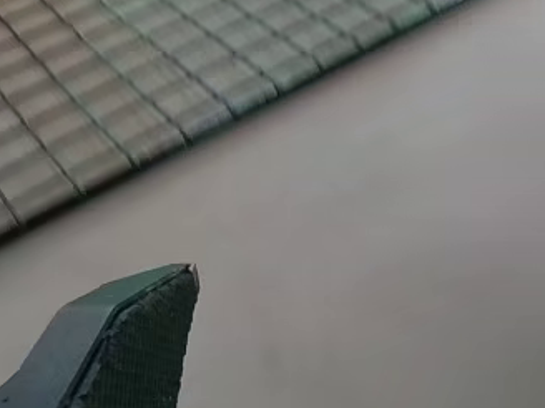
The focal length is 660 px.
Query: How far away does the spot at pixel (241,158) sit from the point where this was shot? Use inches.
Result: Roughly 6.0 in.
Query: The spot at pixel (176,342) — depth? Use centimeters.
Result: About 9.2 cm from the camera.
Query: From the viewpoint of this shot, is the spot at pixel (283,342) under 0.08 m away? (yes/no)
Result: No.
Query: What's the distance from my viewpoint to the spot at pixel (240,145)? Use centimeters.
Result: 15.6 cm, roughly.
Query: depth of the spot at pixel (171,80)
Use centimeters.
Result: 17.2 cm from the camera.
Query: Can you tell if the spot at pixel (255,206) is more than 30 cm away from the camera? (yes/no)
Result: No.
